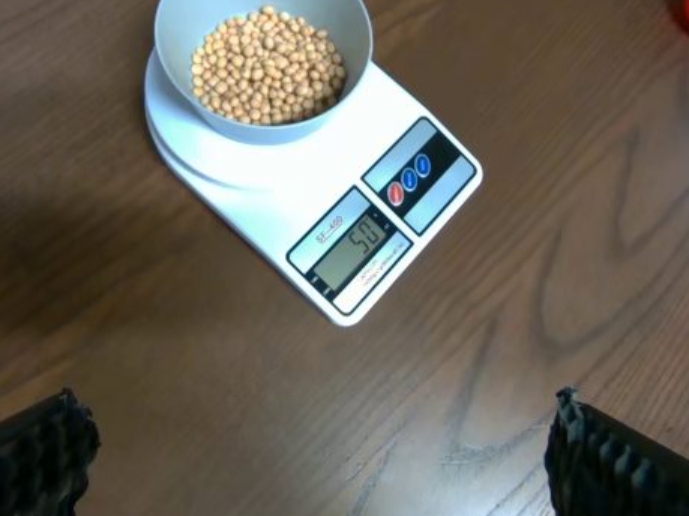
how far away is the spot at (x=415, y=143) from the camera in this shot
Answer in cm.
33.7 cm from the camera.

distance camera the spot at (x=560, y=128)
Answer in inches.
Around 15.2 in.

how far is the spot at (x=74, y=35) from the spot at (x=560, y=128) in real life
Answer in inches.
Around 14.6 in, point to point.

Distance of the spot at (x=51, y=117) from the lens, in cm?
About 32.3 cm from the camera.

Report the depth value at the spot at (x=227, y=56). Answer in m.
0.300 m or so.

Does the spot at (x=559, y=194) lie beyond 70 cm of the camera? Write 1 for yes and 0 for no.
0

